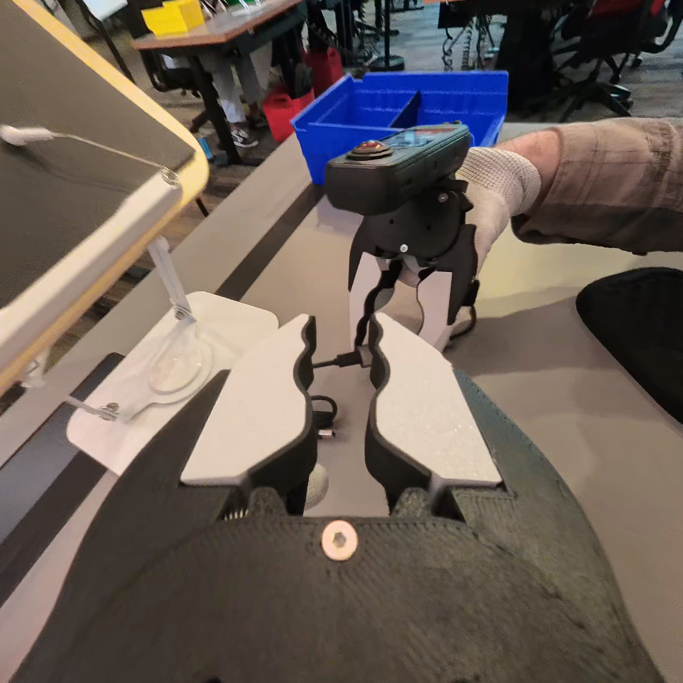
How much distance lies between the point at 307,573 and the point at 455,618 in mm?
22

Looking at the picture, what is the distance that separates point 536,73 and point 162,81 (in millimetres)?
2718

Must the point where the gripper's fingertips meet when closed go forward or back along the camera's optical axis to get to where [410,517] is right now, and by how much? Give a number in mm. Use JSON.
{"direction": "back", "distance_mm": 90}

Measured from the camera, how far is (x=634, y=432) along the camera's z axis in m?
0.245

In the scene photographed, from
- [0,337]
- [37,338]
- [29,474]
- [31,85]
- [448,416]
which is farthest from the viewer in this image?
[29,474]

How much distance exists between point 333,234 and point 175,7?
2.349m

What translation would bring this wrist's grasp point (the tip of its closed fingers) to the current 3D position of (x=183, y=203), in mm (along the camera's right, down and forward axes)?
(-140, -111, 110)

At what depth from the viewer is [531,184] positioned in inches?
9.03

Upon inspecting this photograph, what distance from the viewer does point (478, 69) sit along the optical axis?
2.586 metres

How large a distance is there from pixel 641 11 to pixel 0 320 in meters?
2.588

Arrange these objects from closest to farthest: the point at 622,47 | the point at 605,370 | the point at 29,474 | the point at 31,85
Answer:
the point at 31,85 < the point at 605,370 < the point at 29,474 < the point at 622,47

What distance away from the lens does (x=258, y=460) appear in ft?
0.215

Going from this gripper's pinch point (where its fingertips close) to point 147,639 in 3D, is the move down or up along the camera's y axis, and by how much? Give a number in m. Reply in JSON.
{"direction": "down", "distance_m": 0.052}

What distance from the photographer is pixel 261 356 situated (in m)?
0.098

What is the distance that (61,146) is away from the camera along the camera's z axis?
206 mm

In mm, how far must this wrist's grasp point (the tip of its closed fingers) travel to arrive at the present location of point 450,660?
118

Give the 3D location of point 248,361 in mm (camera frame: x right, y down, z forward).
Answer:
(-31, 7, 96)

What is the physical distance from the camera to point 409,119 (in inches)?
20.06

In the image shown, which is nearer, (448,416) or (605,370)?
(448,416)

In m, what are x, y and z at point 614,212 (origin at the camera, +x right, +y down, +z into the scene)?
(0.224, -0.106, 0.235)

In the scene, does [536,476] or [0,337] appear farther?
[0,337]

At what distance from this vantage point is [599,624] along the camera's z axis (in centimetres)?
4.3

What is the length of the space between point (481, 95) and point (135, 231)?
0.572 metres

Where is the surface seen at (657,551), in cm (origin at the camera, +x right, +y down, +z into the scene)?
(22.3, 14.8, 20.2)

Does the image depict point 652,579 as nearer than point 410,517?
No

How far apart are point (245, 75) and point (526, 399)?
3.163 metres

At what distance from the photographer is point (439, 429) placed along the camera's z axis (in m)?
0.073
